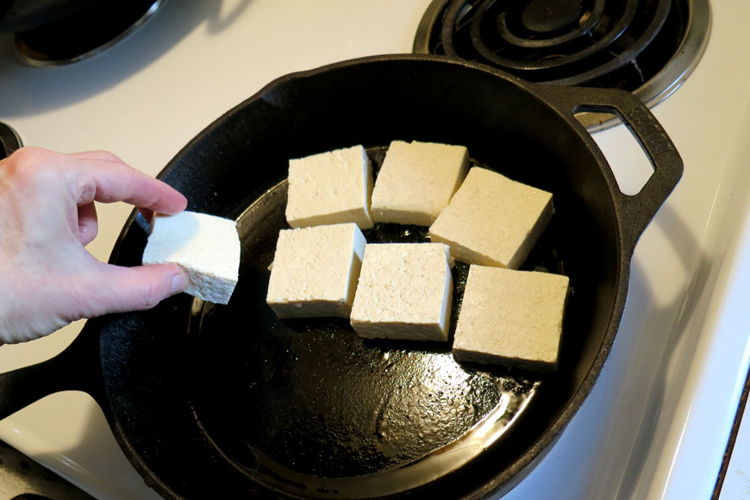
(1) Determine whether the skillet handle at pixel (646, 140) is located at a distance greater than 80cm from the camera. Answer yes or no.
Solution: no
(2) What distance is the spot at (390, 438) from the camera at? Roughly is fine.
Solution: roughly 52cm
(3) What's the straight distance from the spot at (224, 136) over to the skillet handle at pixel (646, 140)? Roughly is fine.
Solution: roughly 29cm
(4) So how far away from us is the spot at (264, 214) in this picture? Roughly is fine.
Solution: roughly 63cm
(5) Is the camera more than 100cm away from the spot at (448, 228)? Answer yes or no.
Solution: no
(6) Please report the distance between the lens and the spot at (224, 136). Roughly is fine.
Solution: roughly 59cm
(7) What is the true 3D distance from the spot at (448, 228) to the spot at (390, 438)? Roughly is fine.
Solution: roughly 15cm
